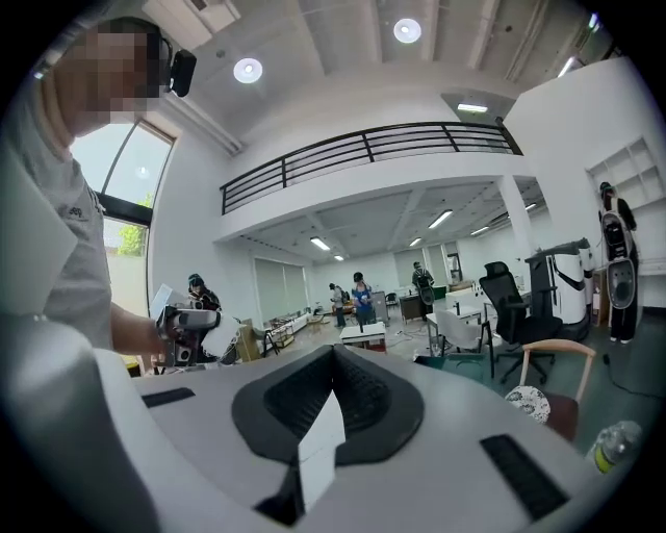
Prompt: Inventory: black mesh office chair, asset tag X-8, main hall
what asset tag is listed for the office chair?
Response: The office chair's asset tag is X-8.

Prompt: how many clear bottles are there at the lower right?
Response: There is one clear bottle at the lower right.

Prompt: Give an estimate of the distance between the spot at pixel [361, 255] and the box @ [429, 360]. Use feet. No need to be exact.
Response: 17

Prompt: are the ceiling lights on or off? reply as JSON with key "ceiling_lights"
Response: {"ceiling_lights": "on"}

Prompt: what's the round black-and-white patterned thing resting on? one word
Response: Chair

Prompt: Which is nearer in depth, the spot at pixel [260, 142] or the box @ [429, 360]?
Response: box @ [429, 360]

